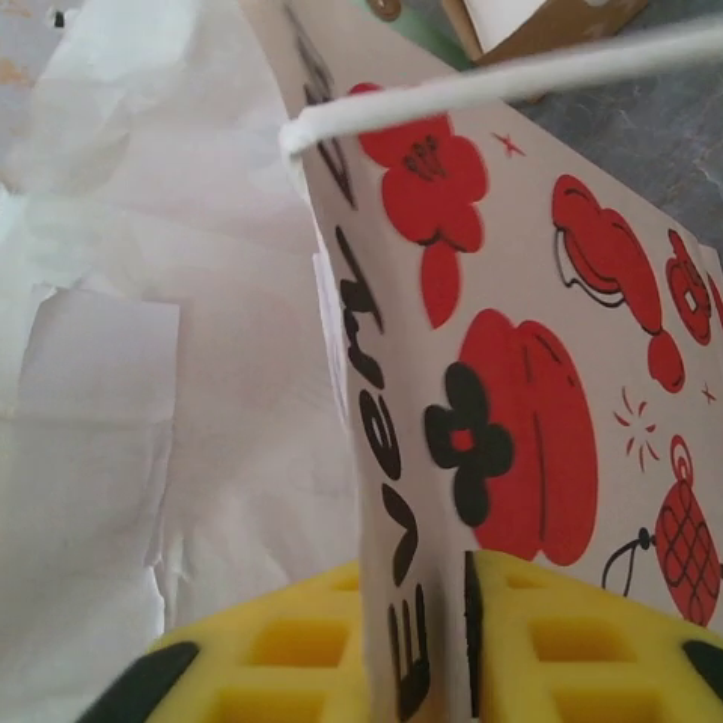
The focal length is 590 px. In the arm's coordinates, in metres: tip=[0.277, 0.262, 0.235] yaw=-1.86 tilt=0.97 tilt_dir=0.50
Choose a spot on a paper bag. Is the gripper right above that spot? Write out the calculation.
Paper bag: pixel (552, 377)
Going straight down, the gripper lands at: (598, 545)
Offset right in the image ≈ -0.008 m
Offset up in the image ≈ 0.036 m
Image right, in the arm's axes = (cos(yaw), sin(yaw)) = (cos(-1.86), sin(-1.86)) = (-0.285, -0.958)
Image up, in the arm's axes = (-sin(yaw), cos(yaw)) = (0.958, -0.285)
Move = offset right * image right + offset up * image up = -0.008 * (-0.285, -0.958) + 0.036 * (0.958, -0.285) = (0.037, -0.003) m
Target = tip + move = (0.277, 0.262) + (0.037, -0.003) = (0.314, 0.259) m
Length of the move = sqrt(0.037^2 + (-0.003)^2) = 0.037 m
Lined up (within 0.02 m)? 0.037 >= 0.02, so no
